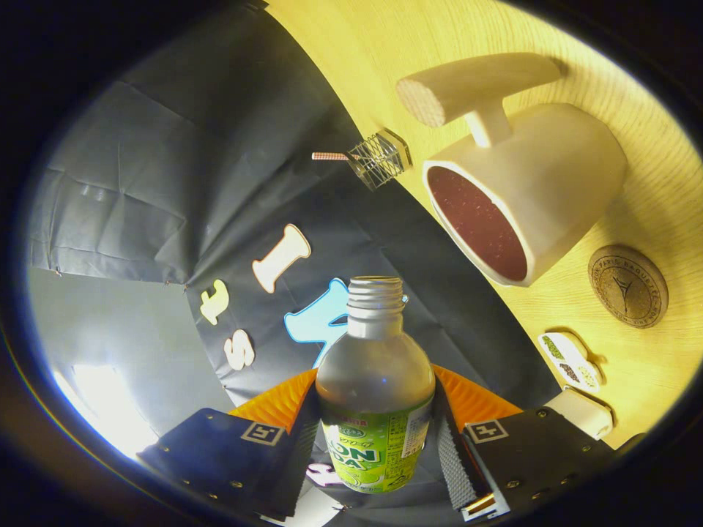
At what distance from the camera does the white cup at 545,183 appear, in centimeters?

around 5.1 cm

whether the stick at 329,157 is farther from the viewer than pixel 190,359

no

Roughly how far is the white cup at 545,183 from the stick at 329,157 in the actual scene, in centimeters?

around 38.8 cm

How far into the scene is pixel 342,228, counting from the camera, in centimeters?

around 73.8 cm

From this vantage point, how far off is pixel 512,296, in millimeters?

around 340 mm

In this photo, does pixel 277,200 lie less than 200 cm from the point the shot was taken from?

yes

